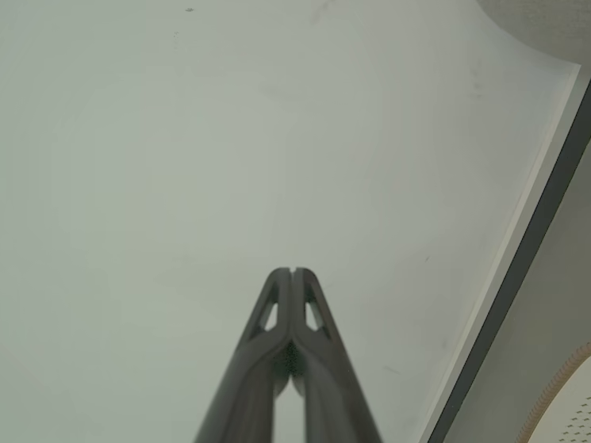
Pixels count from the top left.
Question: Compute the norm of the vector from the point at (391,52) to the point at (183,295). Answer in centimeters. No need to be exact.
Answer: 50 centimeters.

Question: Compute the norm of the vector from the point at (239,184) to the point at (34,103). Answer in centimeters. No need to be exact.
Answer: 29 centimeters.

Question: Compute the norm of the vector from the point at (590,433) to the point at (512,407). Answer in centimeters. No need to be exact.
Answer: 25 centimeters.

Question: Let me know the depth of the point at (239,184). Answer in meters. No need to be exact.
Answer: 0.59 meters.

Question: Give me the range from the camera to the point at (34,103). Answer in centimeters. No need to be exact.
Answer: 52 centimeters.

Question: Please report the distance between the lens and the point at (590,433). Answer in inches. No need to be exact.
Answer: 18 inches.

